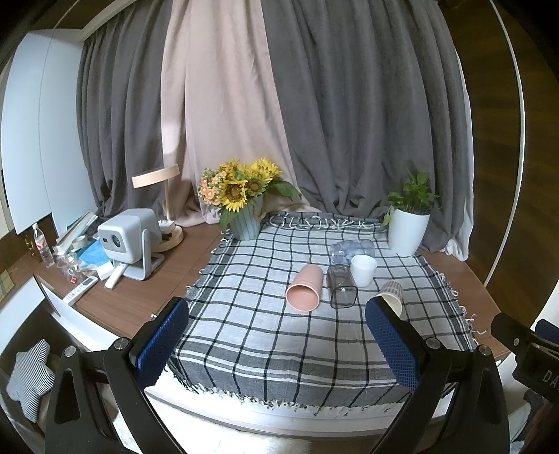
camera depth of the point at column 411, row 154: 0.58 m
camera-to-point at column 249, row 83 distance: 0.60 m
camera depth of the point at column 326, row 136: 0.66 m
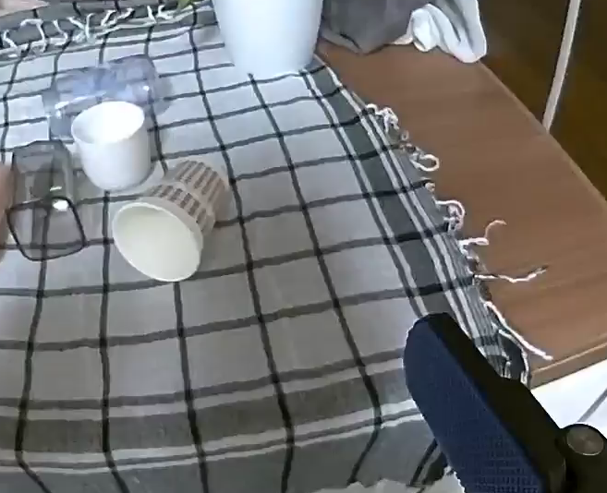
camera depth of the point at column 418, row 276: 0.45 m
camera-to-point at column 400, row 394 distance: 0.38 m
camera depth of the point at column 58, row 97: 0.53 m
